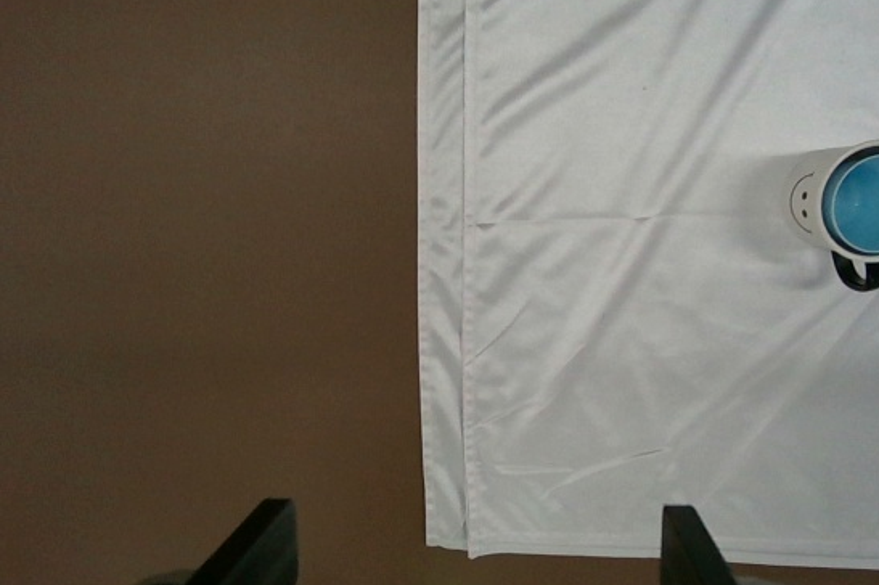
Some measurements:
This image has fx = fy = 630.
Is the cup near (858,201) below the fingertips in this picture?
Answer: no
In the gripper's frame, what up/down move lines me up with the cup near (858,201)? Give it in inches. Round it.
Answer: up: 4 in
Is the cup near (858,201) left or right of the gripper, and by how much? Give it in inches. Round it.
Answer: right: 11 in
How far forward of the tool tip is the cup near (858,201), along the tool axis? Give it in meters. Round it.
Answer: 0.33 m
